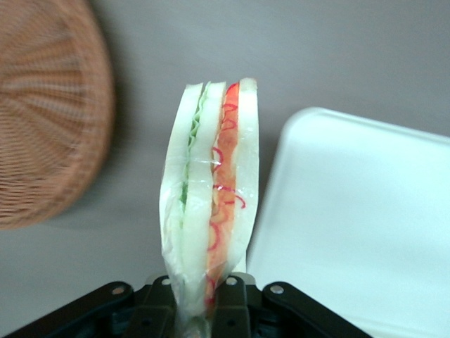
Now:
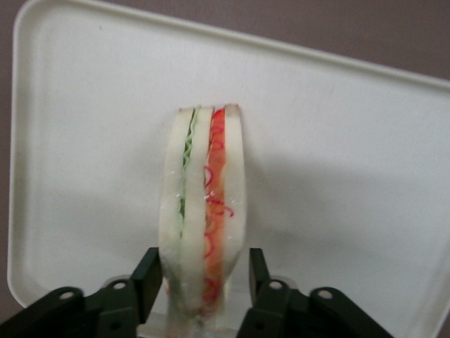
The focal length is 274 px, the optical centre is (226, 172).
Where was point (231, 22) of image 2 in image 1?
[434, 127]
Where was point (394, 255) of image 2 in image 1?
out of view
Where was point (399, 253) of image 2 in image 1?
out of view
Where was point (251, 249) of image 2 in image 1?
on the gripper
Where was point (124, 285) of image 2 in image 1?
on the gripper
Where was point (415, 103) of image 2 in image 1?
out of view
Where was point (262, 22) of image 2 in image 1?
out of view
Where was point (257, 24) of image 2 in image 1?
out of view
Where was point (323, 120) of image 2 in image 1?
out of view
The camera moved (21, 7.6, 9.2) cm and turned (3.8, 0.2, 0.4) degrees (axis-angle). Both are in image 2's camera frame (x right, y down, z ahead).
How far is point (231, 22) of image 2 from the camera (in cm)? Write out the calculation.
Same point in image 1: (434, 127)
Lens distortion: small
With the camera's turn undone = (434, 127) rotated by (-3.8, -0.2, -0.4) degrees = (430, 144)
Shift in x = 430 - 231 = 199 px
Pixels from centre = 430 - 226 = 204 px
Depth = (focal length * move right - pixels from centre * move ahead) / shift = (274 * 21 - 204 * 9.2) / 199 = (5754 - 1876.8) / 199 = 3877.2 / 199 = 19.5 cm
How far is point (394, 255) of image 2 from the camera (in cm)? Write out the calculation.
Same point in image 1: out of view, so can't triangulate
Estimated depth ≈ 22.5 cm
